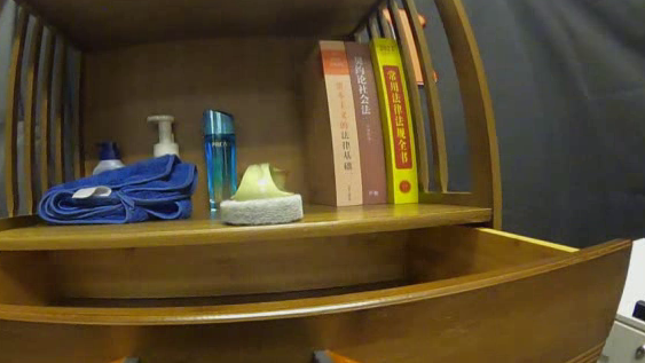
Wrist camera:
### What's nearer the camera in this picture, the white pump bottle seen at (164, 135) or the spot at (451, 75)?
white pump bottle seen at (164, 135)

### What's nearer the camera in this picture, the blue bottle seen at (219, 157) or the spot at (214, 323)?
spot at (214, 323)

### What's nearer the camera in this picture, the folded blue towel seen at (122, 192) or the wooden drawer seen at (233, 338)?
wooden drawer

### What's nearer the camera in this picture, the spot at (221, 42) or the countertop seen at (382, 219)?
countertop seen at (382, 219)

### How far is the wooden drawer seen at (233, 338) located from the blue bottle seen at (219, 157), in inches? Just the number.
21.2

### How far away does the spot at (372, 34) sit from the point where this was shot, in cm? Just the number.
67.5

